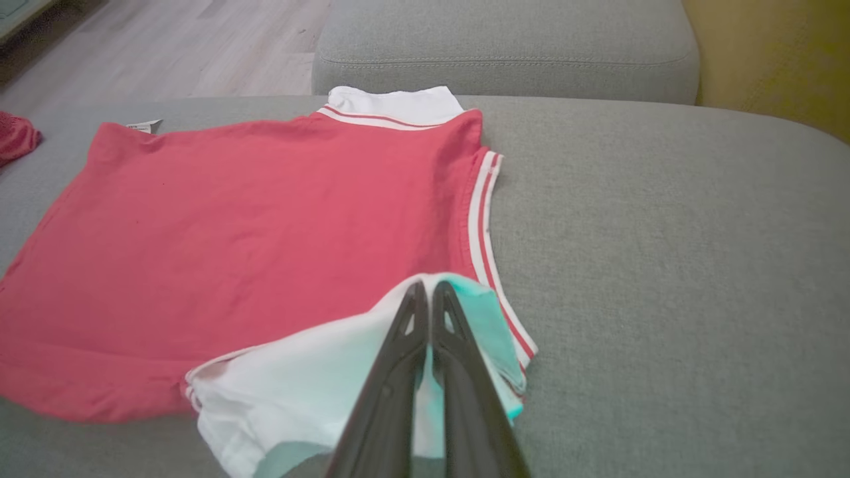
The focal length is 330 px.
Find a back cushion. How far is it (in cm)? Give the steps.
Pixel: (504, 46)
Endpoints: (318, 42), (697, 52)
Size in the image = sqrt((697 - 318)^2 + (52 - 42)^2) = 379 px
Actual size ≈ 51.9 cm
Distance from the camera = focal length * actual size / size in the image = 330 * 51.9 / 379 = 45.2 cm
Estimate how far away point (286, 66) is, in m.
1.068
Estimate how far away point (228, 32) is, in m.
1.234
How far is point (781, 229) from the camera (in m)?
0.224
